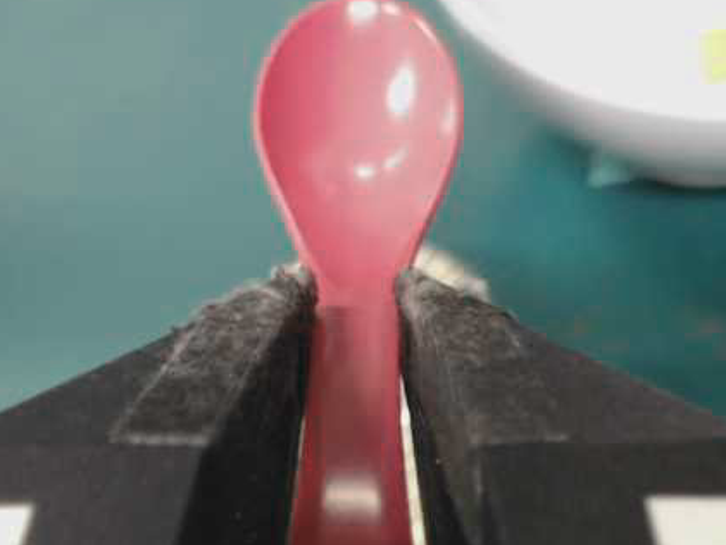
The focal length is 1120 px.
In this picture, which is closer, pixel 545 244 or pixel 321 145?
pixel 321 145

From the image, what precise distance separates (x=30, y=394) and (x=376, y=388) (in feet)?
0.547

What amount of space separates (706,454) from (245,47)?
0.304 metres

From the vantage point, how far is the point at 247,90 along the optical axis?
355 mm

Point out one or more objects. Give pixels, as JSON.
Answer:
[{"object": "bowl", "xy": [690, 45]}]

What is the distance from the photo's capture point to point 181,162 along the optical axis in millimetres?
339

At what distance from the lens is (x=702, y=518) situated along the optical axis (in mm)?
76

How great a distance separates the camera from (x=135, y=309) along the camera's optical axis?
0.307m

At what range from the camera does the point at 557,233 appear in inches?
11.86

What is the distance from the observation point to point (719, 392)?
0.869 ft

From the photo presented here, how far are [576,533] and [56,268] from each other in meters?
0.266

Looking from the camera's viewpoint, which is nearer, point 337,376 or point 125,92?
point 337,376

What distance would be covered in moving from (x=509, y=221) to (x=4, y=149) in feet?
0.533

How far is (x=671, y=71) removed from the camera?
1.074 feet

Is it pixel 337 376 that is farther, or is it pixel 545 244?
pixel 545 244

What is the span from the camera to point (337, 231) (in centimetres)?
17.4

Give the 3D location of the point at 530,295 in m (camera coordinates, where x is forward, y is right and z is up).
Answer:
(0.290, 0.043, -0.006)

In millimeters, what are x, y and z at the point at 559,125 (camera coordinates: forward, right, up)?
(262, 46, 35)
